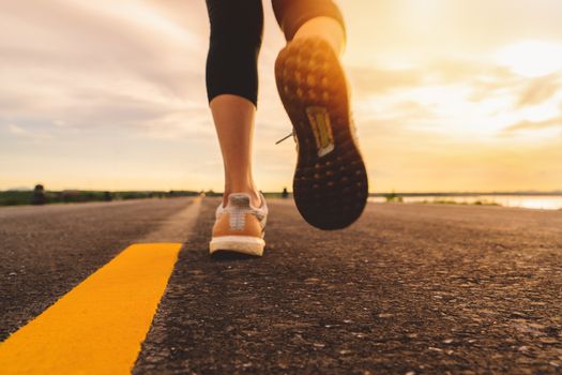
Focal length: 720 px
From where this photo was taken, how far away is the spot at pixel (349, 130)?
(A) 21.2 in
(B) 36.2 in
(B) 36.2 in
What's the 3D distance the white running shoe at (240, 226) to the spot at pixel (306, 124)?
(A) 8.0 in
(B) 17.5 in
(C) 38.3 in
(A) 8.0 in
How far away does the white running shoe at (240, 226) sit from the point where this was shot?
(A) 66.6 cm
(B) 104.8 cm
(B) 104.8 cm
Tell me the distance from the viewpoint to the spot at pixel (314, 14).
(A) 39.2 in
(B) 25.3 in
(A) 39.2 in
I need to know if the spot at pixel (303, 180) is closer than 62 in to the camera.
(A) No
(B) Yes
(B) Yes
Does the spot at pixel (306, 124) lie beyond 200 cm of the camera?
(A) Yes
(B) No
(B) No
